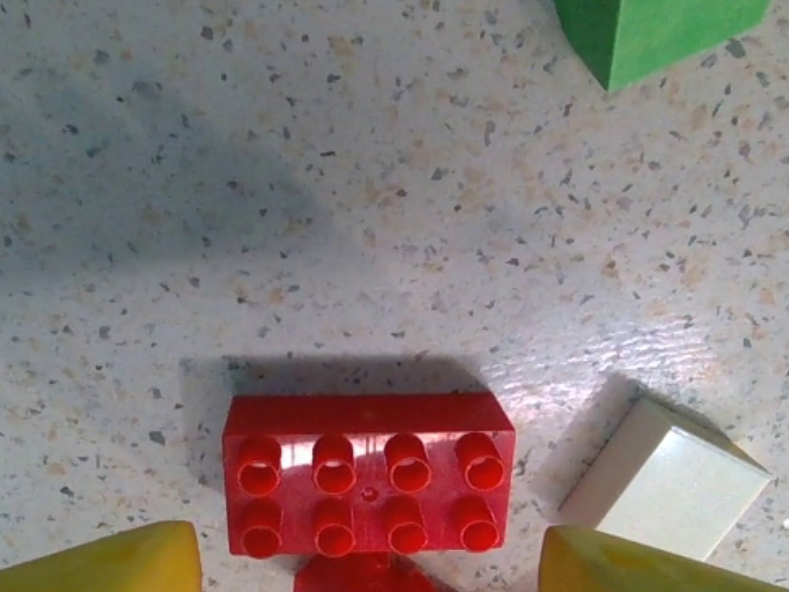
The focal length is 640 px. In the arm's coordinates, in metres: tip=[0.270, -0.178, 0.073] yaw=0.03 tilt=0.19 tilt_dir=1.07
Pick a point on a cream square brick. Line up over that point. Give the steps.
Cream square brick: pixel (664, 498)
Where the gripper would land: (348, 416)
Offset right in the picture ≈ 0.078 m
Offset up in the picture ≈ -0.027 m
Picture right, in the arm's axes = (cos(yaw), sin(yaw)) = (cos(0.03), sin(0.03)) = (1.000, 0.030)
Picture up, in the arm's axes = (-sin(yaw), cos(yaw)) = (-0.030, 1.000)
Move = offset right · picture right + offset up · picture up = 0.078 · (1.000, 0.030) + (-0.027) · (-0.030, 1.000) = (0.079, -0.025) m
Goal = tip + move = (0.270, -0.178) + (0.079, -0.025) = (0.349, -0.203) m
Distance to move = √(0.079² + (-0.025)²) = 0.083 m
Lined up to begin with (within 0.02 m)? 0.083 ≥ 0.02, so no
